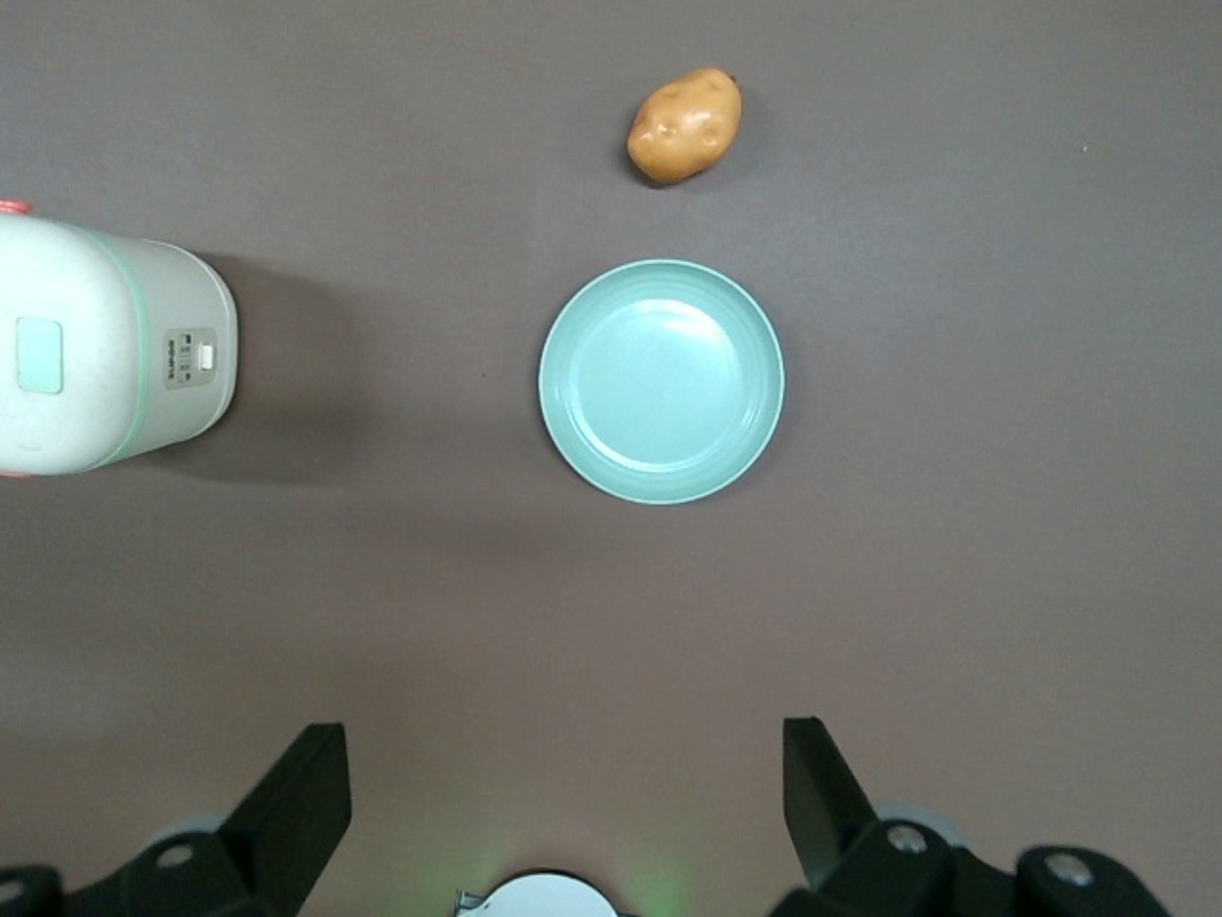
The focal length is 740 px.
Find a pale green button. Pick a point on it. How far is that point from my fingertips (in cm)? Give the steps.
Where the fingertips would meet: pixel (573, 712), depth ≈ 15.5 cm
Pale green button: pixel (41, 335), depth ≈ 43.8 cm
Ahead = object depth − fingertip depth = 43.8 − 15.5 = 28.3 cm
Right of the fingertips ≈ -33.8 cm
Down from the fingertips ≈ -12.8 cm
Straight-line distance = √(ahead² + right² + down²) = √(28.3² + (-33.8)² + (-12.8)²) = 45.9 cm
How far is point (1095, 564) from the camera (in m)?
0.643
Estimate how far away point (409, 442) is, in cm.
62.9
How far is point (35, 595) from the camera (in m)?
0.658
